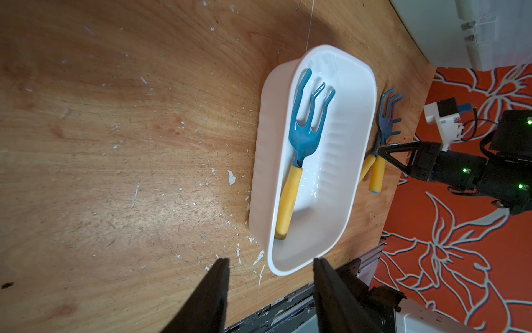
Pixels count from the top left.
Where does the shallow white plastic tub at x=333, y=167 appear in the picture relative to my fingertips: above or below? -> Above
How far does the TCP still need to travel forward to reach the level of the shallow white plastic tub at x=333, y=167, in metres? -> 0.205 metres
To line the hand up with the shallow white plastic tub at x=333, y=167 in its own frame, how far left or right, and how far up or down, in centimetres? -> Right: 10.5 centimetres; down: 5.7 centimetres
